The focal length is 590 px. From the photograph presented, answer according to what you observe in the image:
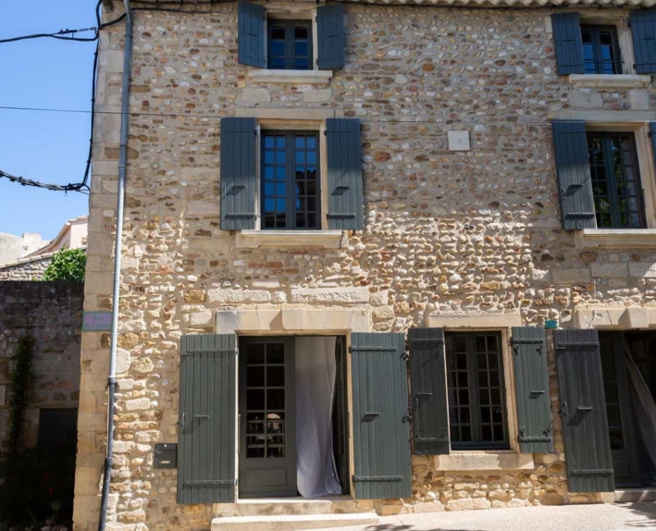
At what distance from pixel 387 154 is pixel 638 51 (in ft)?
11.2

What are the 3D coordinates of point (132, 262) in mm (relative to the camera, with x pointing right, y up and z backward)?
(-2131, 35, -6387)

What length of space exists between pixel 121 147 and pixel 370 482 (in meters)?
4.52

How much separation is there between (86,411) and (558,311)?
5.28m

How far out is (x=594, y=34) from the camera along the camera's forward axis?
7.73 meters

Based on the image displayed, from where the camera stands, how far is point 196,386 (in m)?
6.10

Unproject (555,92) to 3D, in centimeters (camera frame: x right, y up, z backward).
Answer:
(275, 209, -729)

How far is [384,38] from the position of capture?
7.21 m

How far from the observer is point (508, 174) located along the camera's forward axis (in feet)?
23.1

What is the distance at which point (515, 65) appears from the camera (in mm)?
7311

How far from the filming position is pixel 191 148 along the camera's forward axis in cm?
672

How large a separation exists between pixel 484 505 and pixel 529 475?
60 centimetres

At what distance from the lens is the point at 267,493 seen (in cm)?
639

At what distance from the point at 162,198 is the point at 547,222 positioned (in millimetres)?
4422

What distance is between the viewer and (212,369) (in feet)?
20.1

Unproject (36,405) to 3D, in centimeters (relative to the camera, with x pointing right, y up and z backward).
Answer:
(-387, -186, -768)

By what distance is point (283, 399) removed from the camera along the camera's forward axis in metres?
6.62

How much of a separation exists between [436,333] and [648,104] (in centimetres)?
391
